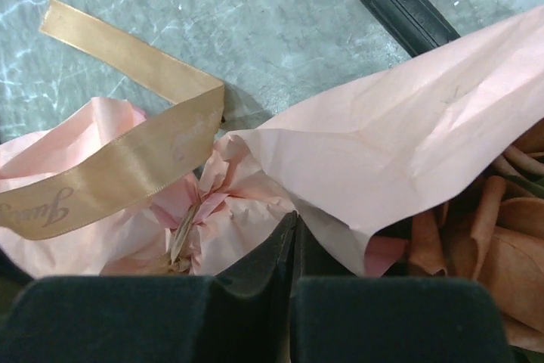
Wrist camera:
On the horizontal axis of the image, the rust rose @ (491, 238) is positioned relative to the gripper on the right.
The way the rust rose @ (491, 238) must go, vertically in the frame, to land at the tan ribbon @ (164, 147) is up.
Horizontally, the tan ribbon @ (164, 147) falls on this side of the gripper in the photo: left
